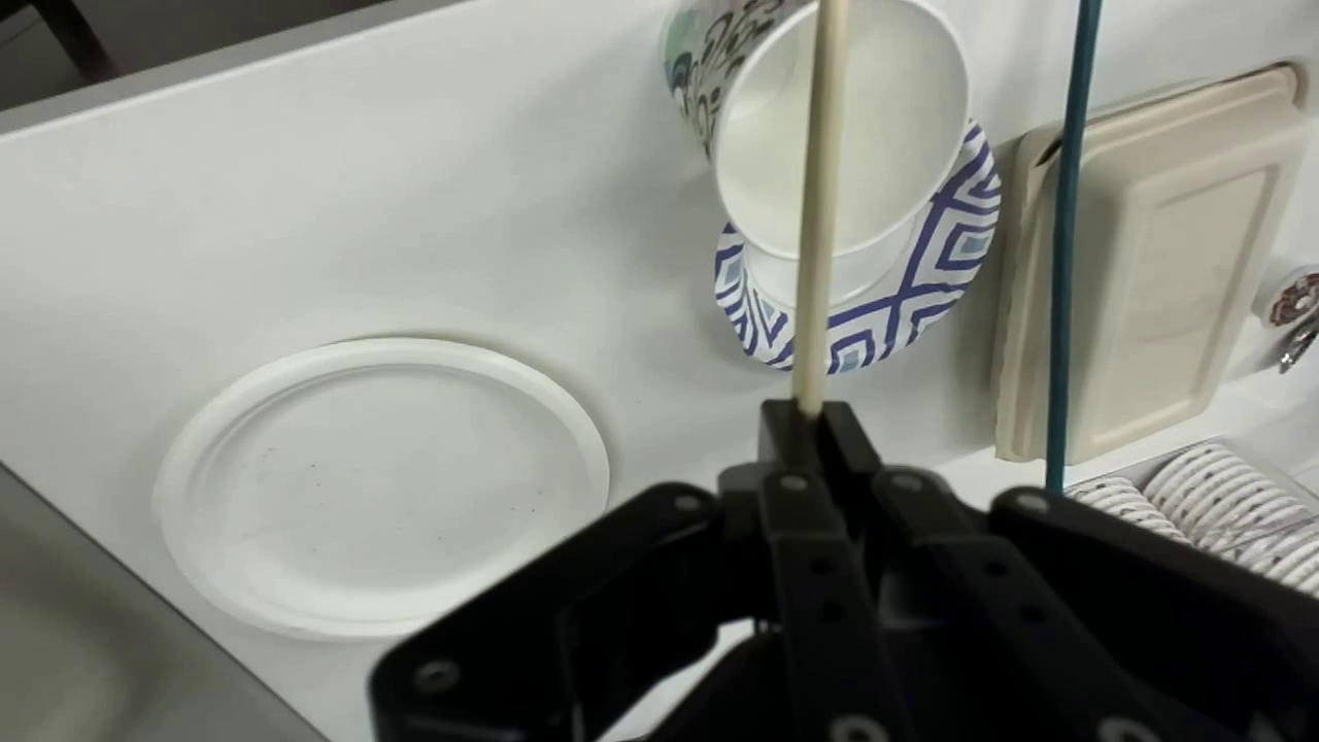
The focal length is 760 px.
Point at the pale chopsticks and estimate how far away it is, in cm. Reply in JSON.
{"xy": [819, 207], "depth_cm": 15.8}
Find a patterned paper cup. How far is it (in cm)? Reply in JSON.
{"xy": [897, 124], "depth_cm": 26.5}
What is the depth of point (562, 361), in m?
0.399
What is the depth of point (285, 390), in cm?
35.0
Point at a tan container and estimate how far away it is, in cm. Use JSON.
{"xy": [1164, 278], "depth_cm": 38.7}
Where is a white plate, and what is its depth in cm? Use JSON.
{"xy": [381, 495], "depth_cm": 41.5}
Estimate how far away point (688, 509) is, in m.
0.118
